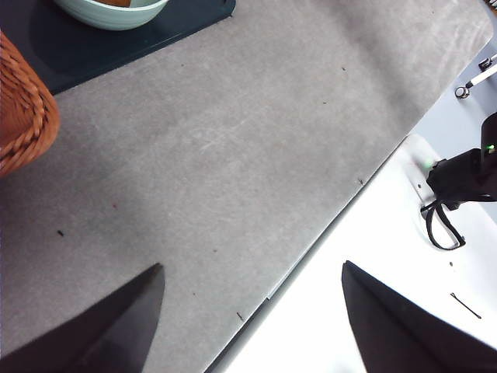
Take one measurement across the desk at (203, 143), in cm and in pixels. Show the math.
Physical size ≈ 25.2 cm
Edge pixels: (118, 70), (315, 238)
Size in pixels = sqrt((315 - 118)^2 + (238 - 70)^2) = 259 px
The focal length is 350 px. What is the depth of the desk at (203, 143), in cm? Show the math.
Depth = focal length * physical size / size in pixels = 350 * 25.2 / 259 = 34.1 cm
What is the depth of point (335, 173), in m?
0.41
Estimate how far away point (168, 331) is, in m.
0.28
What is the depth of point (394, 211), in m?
0.43
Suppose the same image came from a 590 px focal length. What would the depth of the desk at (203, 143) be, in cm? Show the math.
Depth = focal length * physical size / size in pixels = 590 * 25.2 / 259 = 57.4 cm
